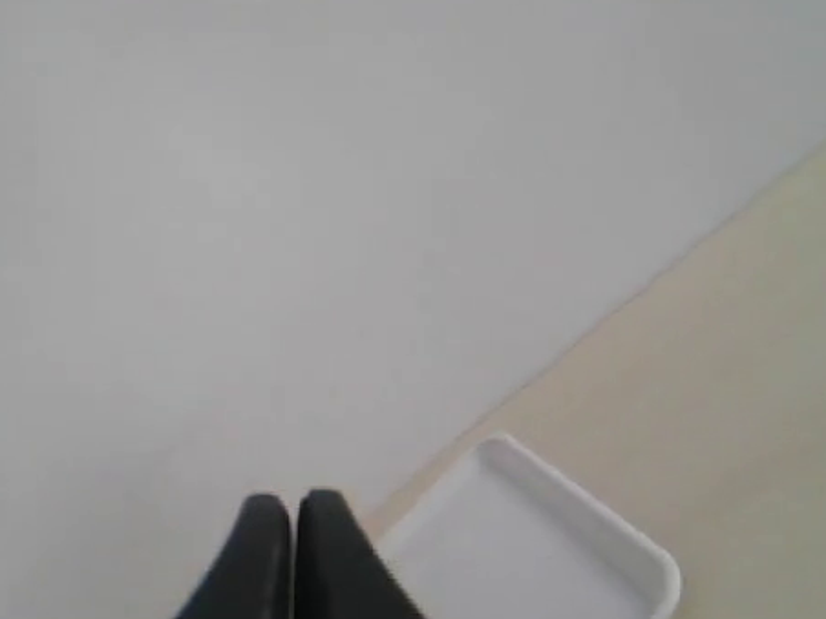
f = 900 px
> Which way should you move, and how far in each direction, so you point directly at the white tray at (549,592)? Roughly is fine.
143 millimeters to the right, 244 millimeters down
> What forward advance puts the fingertips level with the white tray? Roughly is fine.
310 millimeters
